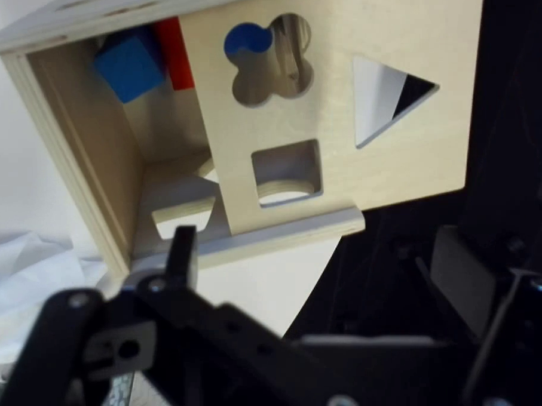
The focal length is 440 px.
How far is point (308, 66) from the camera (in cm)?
20.2
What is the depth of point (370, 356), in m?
0.09
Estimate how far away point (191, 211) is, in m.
0.28
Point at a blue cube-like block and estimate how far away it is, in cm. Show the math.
Pixel: (128, 63)
Opposite edges: (104, 77), (159, 46)
Size in the image = sqrt((159 - 104)**2 + (77 - 46)**2) = 63 px
Actual size ~ 3.7 cm
Distance from the camera = focal length * actual size / size in the image = 440 * 3.7 / 63 = 25.8 cm
